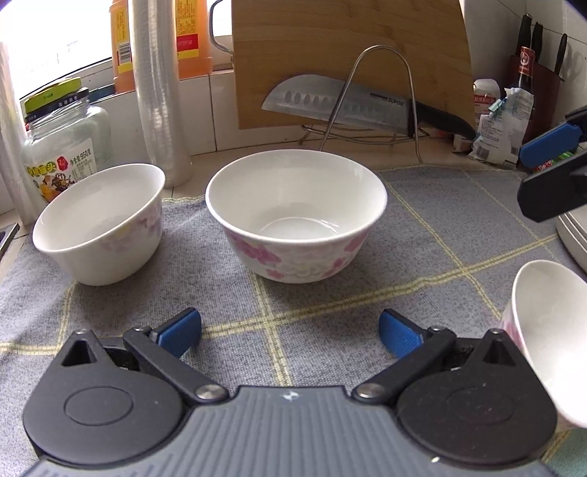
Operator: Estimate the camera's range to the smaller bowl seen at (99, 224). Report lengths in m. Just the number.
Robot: 0.192
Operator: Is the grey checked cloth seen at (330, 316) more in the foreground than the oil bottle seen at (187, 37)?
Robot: yes
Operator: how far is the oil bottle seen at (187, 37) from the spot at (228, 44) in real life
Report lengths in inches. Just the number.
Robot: 3.7
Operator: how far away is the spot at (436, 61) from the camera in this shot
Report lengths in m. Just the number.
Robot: 0.274
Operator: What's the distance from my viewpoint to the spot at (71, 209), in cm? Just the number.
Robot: 17.0
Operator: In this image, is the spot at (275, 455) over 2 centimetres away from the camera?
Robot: yes
